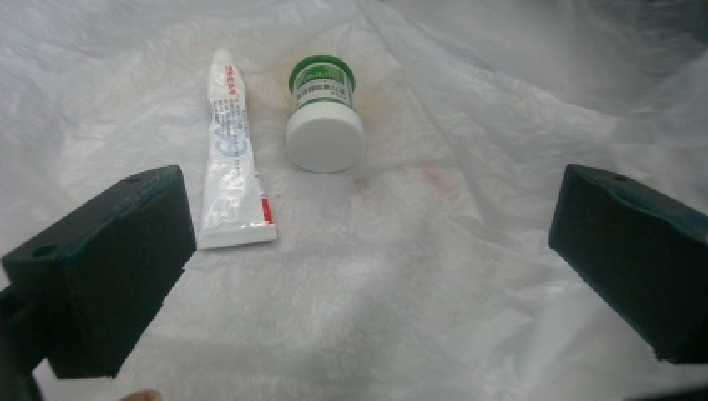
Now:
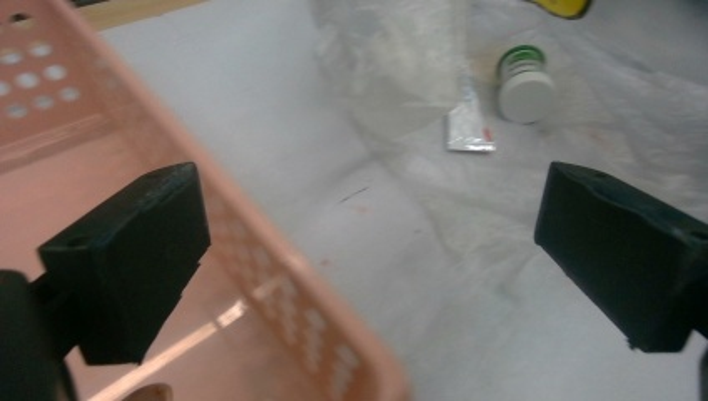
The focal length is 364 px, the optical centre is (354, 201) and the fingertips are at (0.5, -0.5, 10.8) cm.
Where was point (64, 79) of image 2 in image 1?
out of view
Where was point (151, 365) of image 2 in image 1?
out of view
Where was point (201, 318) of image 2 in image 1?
out of view
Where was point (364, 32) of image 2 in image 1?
out of view
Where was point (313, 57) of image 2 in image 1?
out of view
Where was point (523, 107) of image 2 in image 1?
[323, 153]
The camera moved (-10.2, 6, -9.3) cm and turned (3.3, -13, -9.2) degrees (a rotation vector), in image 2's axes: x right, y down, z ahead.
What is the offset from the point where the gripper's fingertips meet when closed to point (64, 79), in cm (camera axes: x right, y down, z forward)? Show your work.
Same point in image 1: out of view, so can't triangulate
Depth ≈ 23.2 cm
Right of the camera ≈ -18.7 cm
Down from the camera ≈ -7.9 cm
Offset = (right, down, depth) − fingertips = (-18.7, -7.9, 23.2) − (0.5, -0.5, 10.8) = (-19.2, -7.4, 12.4) cm
Would the fingertips close on that exact spot? no
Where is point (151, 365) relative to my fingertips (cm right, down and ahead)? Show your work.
Same point in image 1: out of view, so can't triangulate
Depth ≈ 16.4 cm
Right of the camera ≈ -9.3 cm
Down from the camera ≈ 7.5 cm
Offset = (right, down, depth) − fingertips = (-9.3, 7.5, 16.4) − (0.5, -0.5, 10.8) = (-9.8, 8.0, 5.6) cm
Would the fingertips close on that exact spot? no
